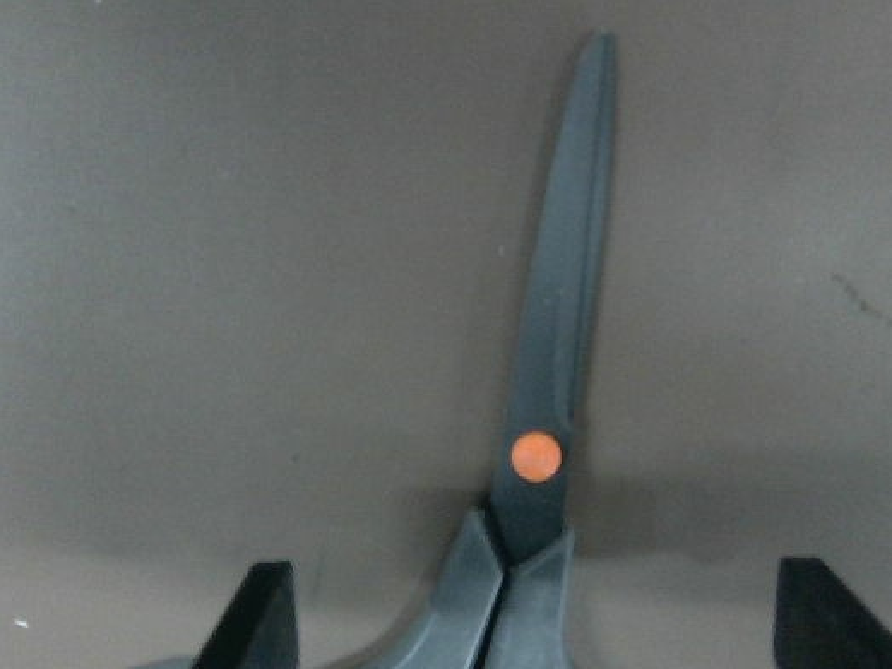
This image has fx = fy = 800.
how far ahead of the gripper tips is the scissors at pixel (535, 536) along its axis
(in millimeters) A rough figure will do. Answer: about 6mm
